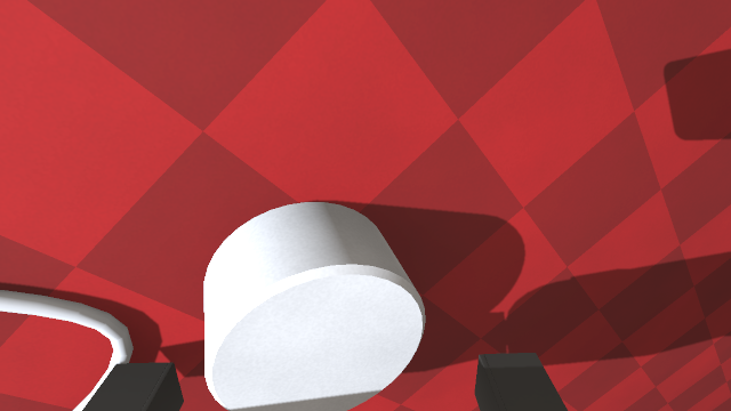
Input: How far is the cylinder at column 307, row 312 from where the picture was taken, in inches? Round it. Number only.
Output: 3
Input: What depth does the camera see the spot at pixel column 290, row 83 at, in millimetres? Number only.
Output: 89
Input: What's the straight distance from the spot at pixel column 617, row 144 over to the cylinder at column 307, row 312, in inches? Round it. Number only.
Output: 4
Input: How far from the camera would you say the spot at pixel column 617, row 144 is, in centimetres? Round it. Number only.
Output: 13
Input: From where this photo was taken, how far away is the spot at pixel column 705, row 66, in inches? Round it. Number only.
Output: 5
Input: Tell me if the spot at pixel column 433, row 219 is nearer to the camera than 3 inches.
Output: No.
